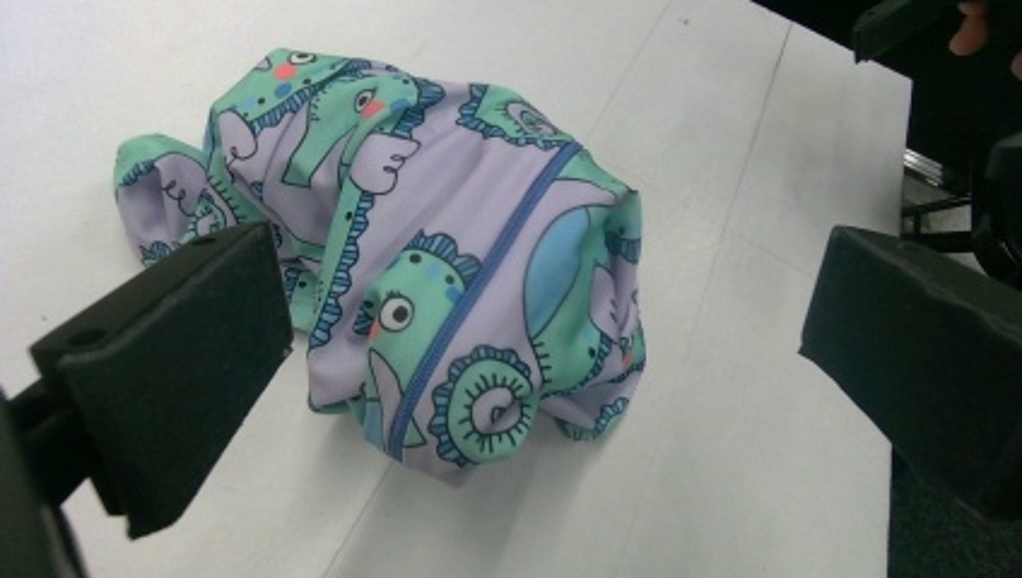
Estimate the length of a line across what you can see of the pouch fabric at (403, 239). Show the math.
Physical size: about 18.3 cm
Edge pixels: (229, 91), (614, 419)
Apparent size = sqrt((614 - 229)^2 + (419 - 91)^2) = 506 px
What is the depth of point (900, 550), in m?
0.23
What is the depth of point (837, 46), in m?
0.41
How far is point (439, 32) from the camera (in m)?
0.32
